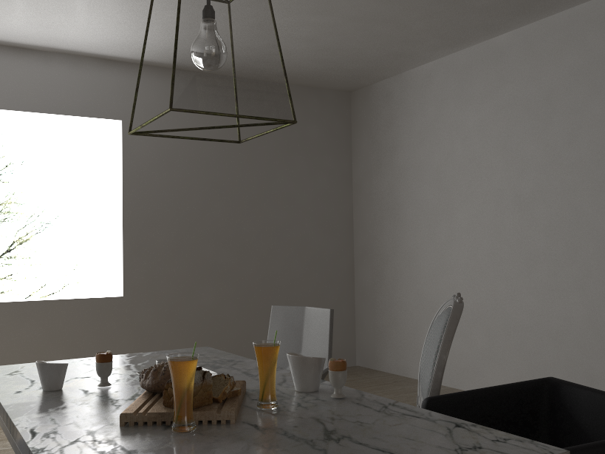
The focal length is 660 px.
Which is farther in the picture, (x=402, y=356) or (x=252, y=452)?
(x=402, y=356)

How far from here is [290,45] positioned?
4427mm

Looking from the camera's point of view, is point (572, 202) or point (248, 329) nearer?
point (572, 202)

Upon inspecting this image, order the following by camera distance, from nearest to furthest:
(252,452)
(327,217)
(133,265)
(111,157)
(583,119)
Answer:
(252,452) → (583,119) → (133,265) → (111,157) → (327,217)

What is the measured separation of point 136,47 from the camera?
442 centimetres

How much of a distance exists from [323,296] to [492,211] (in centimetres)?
174

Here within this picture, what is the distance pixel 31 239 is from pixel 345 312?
257 cm

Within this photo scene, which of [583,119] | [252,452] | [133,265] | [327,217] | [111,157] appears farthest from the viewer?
[327,217]

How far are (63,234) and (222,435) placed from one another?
3831 millimetres

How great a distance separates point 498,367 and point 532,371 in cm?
28

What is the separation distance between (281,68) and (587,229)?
9.16 ft

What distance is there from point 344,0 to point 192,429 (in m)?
2.85

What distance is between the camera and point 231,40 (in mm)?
1467

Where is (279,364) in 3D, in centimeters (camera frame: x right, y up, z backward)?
(-10, -59, -283)

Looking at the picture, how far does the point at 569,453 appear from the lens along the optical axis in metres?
1.24

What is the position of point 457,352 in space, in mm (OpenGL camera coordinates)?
(1091, -881, -4603)

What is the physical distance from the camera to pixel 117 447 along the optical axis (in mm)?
1317

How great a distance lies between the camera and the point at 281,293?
5310mm

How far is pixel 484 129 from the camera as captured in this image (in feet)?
14.4

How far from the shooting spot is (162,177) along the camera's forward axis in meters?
4.84

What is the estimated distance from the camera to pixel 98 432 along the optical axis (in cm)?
143

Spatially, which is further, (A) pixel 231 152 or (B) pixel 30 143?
(A) pixel 231 152

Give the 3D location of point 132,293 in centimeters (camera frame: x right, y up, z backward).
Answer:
(-122, -48, -469)
